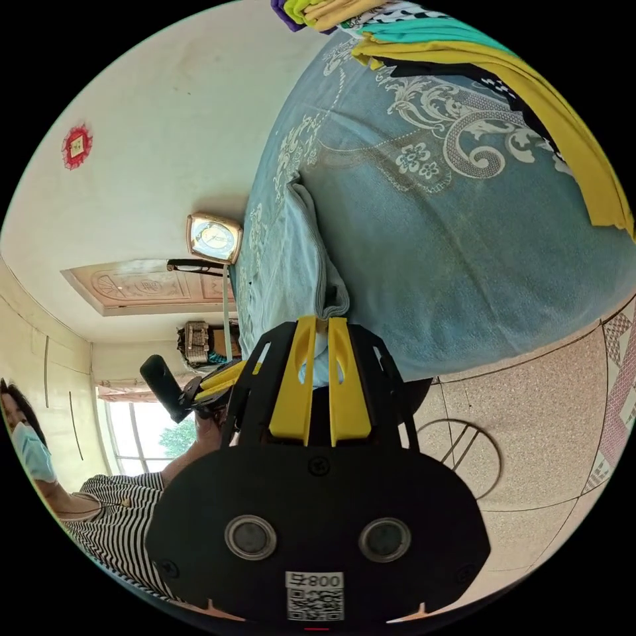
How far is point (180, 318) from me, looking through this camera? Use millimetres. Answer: 2228
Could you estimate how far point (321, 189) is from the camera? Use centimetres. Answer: 28.8
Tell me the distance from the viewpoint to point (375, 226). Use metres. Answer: 0.187
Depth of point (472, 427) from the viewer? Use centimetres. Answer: 52.2
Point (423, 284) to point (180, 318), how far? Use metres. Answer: 2.962
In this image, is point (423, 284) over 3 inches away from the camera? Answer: yes
